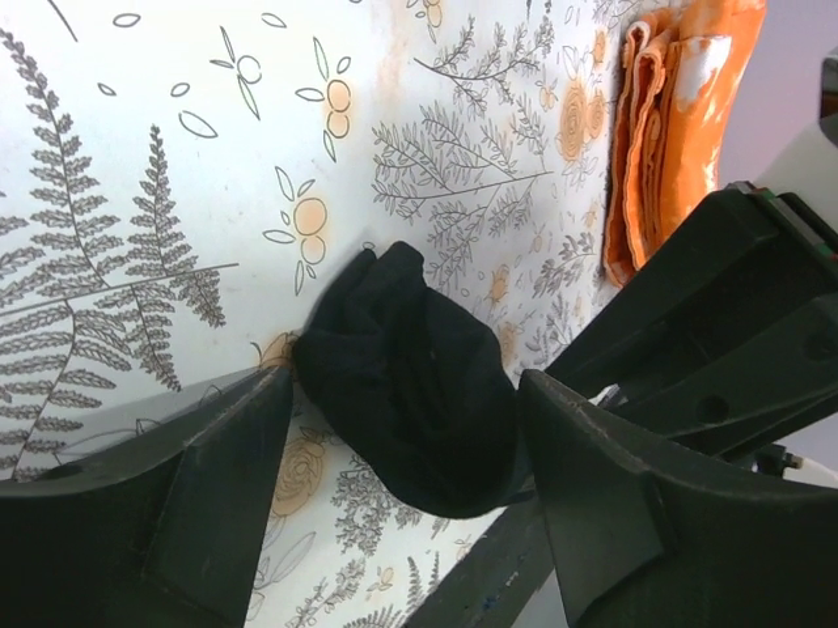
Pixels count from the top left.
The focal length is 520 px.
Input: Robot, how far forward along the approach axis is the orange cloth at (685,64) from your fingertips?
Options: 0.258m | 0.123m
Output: 0.258m
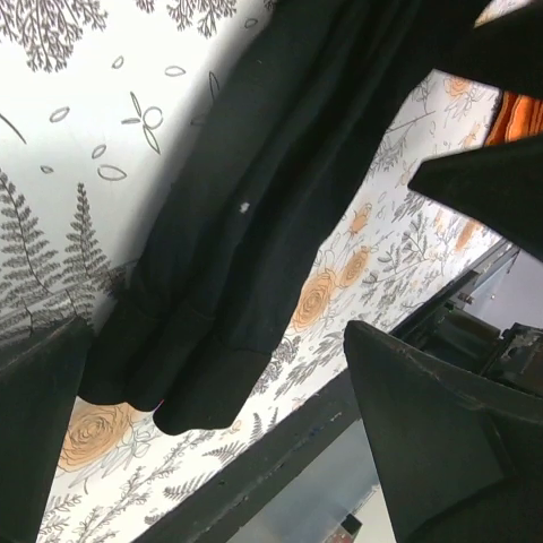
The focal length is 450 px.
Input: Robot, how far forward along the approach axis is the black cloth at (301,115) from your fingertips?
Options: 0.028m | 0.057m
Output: 0.057m
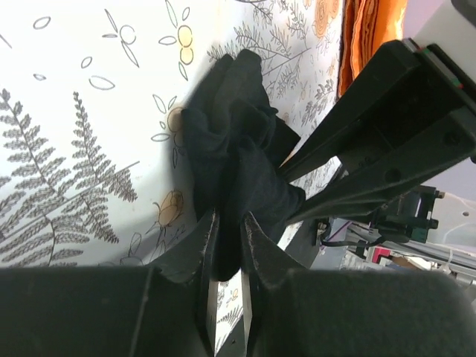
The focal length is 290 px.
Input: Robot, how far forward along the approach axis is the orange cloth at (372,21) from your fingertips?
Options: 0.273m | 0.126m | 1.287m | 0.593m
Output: 0.273m
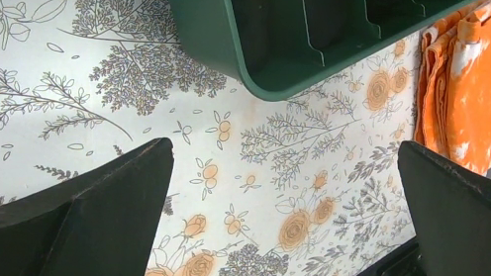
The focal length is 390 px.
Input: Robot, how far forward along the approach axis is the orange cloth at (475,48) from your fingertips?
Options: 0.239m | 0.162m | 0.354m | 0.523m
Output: 0.239m
